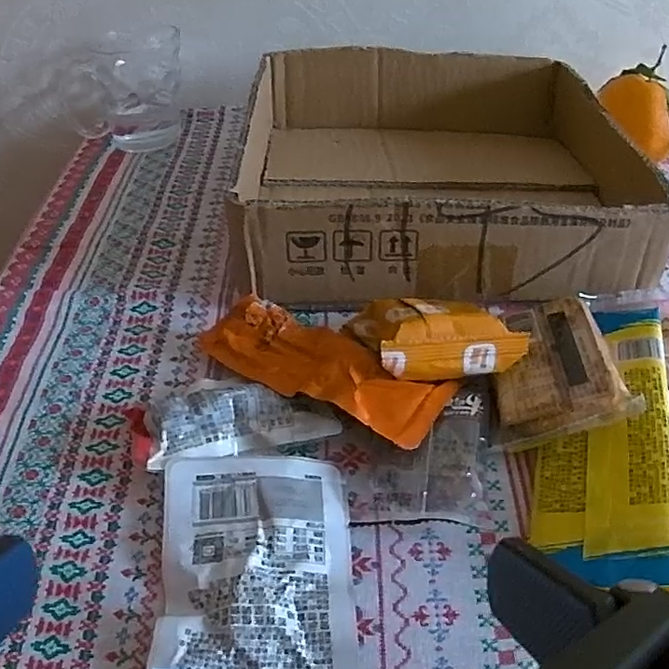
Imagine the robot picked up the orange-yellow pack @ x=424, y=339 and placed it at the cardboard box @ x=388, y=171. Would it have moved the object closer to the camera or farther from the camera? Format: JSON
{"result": "farther"}
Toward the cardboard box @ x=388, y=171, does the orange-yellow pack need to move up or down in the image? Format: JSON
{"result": "up"}
